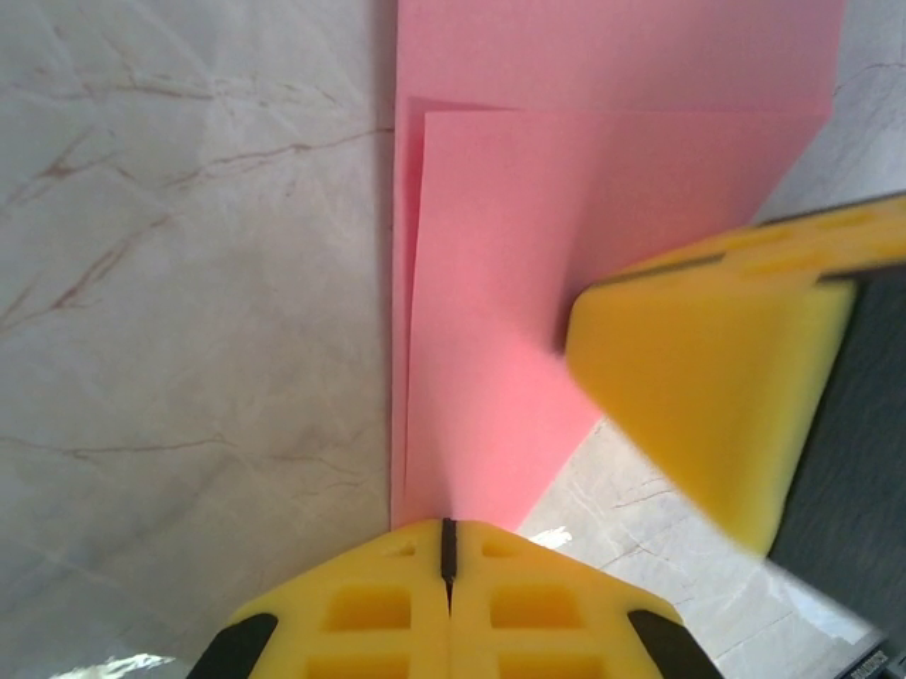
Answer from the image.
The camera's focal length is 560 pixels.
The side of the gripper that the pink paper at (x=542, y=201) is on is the right.
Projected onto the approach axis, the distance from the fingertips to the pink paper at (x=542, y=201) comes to 13mm.
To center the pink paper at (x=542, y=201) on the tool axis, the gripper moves 13mm right and 55mm up.
